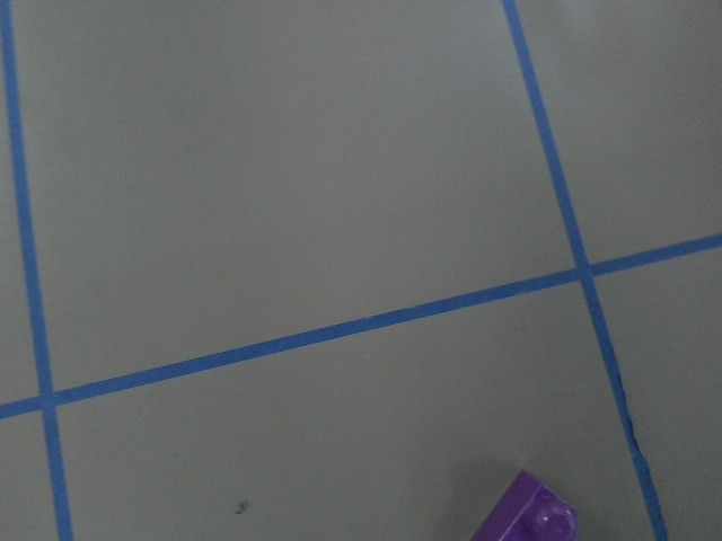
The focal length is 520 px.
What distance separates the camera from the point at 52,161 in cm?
40.0

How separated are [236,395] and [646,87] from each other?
0.40 m

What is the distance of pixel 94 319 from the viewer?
1.257 feet

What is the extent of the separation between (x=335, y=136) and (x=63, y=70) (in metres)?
0.22

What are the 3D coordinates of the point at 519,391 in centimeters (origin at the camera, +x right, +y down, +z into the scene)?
(11.5, 8.6, 38.2)

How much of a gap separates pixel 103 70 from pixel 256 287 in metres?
0.21

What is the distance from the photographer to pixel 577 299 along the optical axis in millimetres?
392

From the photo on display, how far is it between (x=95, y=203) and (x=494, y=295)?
30.8 cm

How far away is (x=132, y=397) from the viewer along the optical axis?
37.6cm

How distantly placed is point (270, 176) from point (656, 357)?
1.045 ft

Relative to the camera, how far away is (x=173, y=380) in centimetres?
37.8

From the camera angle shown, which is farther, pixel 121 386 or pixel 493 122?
pixel 493 122

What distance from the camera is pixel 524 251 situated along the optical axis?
0.40 meters

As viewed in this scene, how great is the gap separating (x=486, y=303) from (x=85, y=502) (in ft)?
1.04

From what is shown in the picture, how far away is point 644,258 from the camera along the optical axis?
0.40 m

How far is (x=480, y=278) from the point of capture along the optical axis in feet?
1.29

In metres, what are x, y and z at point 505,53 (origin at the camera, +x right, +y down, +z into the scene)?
(0.116, -0.177, 0.421)

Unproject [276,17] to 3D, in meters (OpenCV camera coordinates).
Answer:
(-0.068, -0.206, 0.422)

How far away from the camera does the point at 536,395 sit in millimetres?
382

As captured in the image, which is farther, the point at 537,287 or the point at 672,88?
the point at 672,88

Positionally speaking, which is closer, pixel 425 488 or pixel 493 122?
pixel 425 488
